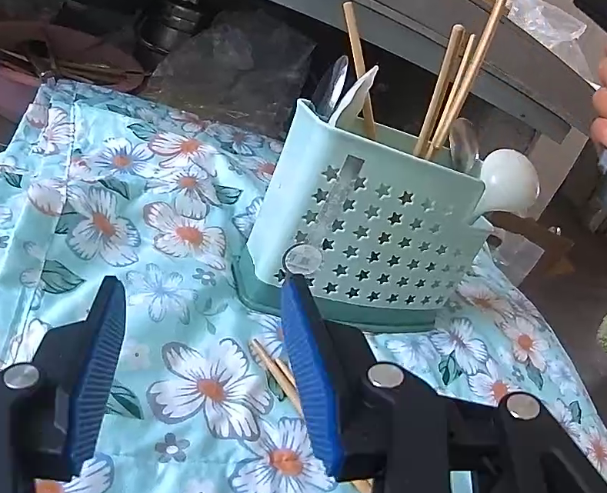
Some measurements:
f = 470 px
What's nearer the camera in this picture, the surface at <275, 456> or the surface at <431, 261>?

The surface at <275, 456>.

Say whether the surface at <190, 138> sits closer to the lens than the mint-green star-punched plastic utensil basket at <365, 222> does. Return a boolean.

False

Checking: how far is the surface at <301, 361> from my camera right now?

4.0 inches.

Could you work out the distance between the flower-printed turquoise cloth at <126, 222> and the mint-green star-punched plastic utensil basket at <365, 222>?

6.7 inches.

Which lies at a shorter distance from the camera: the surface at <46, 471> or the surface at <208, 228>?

The surface at <46, 471>.

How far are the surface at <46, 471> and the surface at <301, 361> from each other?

2.3 inches.

